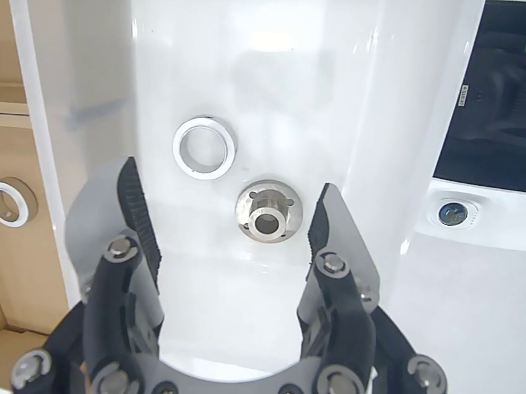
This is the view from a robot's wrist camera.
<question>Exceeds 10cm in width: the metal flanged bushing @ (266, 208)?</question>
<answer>no</answer>
